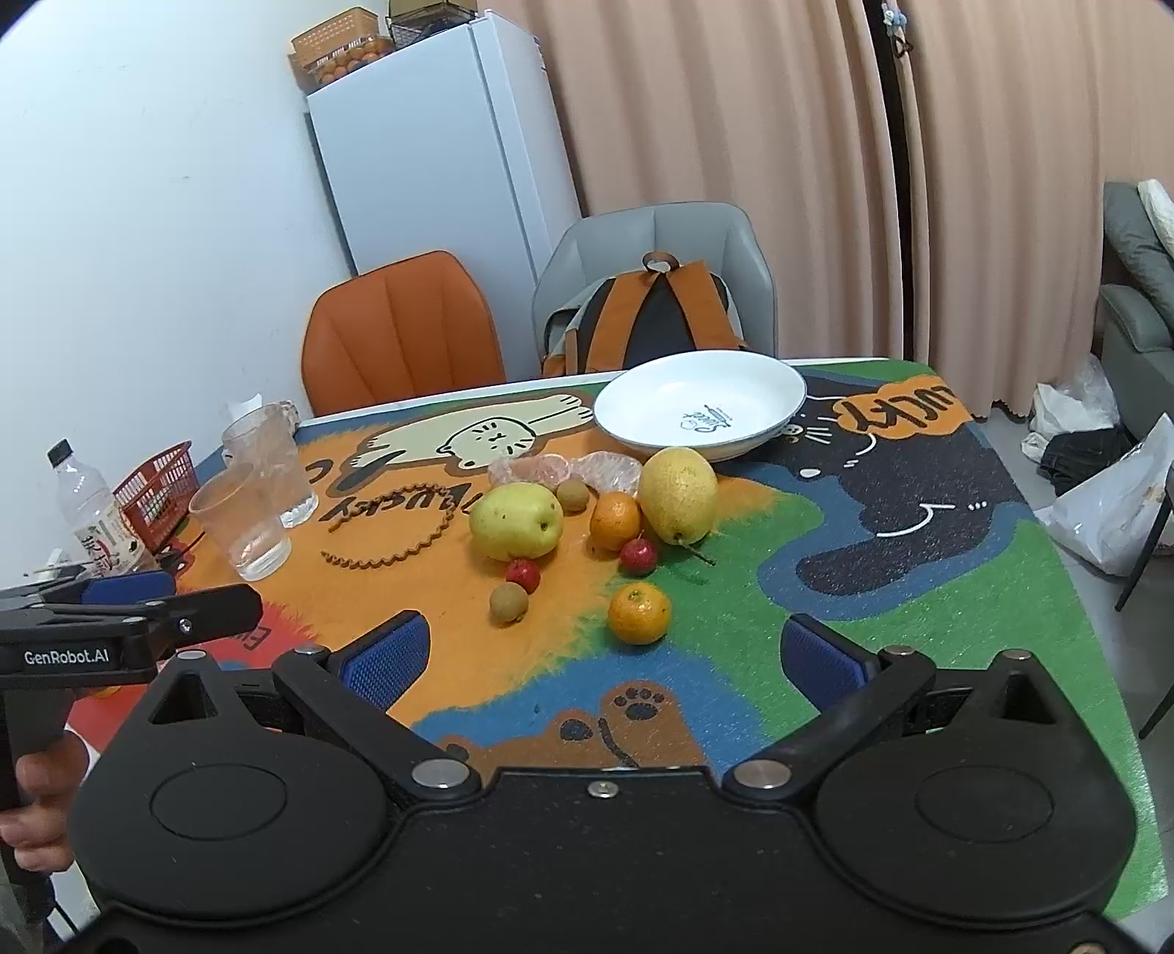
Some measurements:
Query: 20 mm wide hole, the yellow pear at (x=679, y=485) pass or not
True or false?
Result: false
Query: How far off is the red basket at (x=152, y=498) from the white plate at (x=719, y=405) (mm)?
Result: 786 mm
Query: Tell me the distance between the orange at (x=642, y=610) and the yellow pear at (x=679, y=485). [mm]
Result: 99 mm
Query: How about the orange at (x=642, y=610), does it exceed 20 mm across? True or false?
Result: true
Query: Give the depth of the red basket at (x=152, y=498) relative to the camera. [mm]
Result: 600 mm
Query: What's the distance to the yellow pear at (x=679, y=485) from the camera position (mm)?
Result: 376 mm
